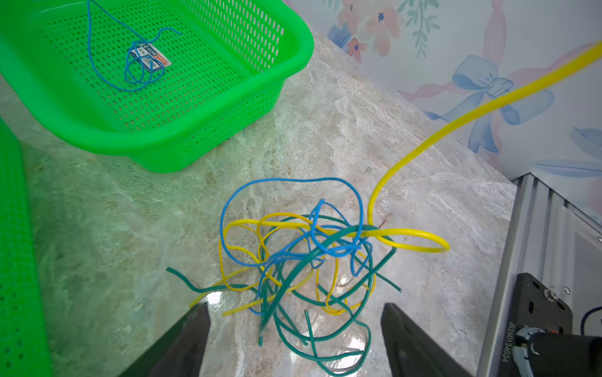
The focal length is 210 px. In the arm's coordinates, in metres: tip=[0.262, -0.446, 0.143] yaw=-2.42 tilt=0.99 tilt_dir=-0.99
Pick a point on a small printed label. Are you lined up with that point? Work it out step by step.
Small printed label: at (147, 50)
Where the gripper would land, going straight down: (270, 313)
Error right in the image ≈ -0.201 m
Error up in the image ≈ 0.319 m
Image right, in the arm's axes = (cos(yaw), sin(yaw)) = (cos(-2.42), sin(-2.42)) = (-0.751, -0.661)
Image up, in the arm's axes = (-sin(yaw), cos(yaw)) = (0.661, -0.751)
Move = error right × image right + error up × image up = -0.201 × (-0.751, -0.661) + 0.319 × (0.661, -0.751) = (0.362, -0.107) m
Goal = tip + move = (0.262, -0.446) + (0.362, -0.107) = (0.624, -0.553) m
Length of the move = √(0.362² + (-0.107)²) = 0.377 m
Lined up (within 0.02 m)? 0.377 ≥ 0.02, so no
